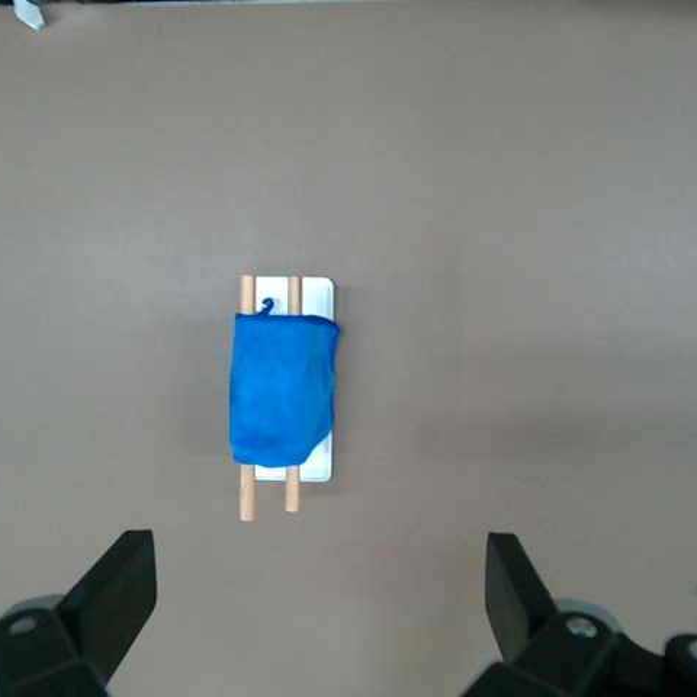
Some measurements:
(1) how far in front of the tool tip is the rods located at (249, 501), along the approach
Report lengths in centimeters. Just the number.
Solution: 38.5
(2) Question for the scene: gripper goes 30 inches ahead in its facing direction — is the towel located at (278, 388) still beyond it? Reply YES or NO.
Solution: NO.
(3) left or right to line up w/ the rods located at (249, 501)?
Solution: left
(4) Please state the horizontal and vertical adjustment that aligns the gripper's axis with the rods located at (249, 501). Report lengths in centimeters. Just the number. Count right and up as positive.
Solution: -9.7, -11.8
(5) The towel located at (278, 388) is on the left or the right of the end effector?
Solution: left
